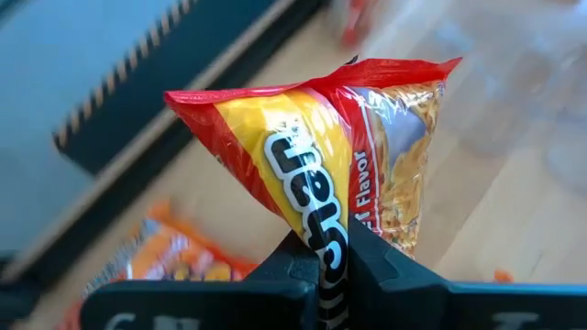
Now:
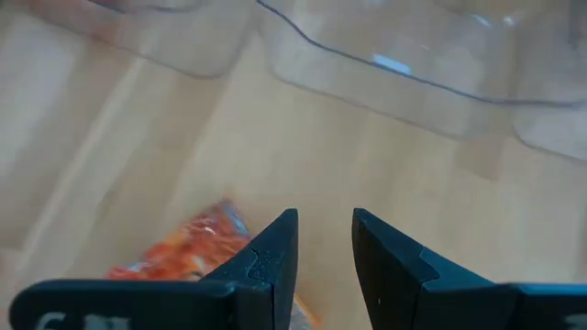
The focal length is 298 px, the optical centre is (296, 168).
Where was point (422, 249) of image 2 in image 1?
on the gripper
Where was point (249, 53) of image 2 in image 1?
[525, 143]
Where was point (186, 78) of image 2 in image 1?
[466, 151]
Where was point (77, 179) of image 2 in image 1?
hidden
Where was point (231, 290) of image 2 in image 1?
on the gripper
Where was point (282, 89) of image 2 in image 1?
[552, 188]
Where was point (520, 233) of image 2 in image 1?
out of view
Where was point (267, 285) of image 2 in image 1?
on the gripper
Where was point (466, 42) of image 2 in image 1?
out of view
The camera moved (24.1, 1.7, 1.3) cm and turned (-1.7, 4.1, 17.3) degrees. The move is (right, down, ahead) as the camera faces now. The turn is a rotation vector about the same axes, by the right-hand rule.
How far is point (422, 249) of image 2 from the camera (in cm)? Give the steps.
In image 1: it moves with the camera, so can't triangulate
Estimated depth: about 7.3 cm
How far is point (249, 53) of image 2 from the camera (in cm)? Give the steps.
In image 1: (525, 143)
Lens distortion: small
With the camera's turn undone = (525, 143) rotated by (1.7, -4.1, -17.3) degrees = (476, 75)
Shift in x = 476 - 249 = 227 px
Pixels from centre = 476 - 296 = 180 px
Depth = (focal length * move right - pixels from centre * move ahead) / shift = (298 * 24.1 - 180 * 1.3) / 227 = (7181.8 - 234) / 227 = 6947.8 / 227 = 30.6 cm
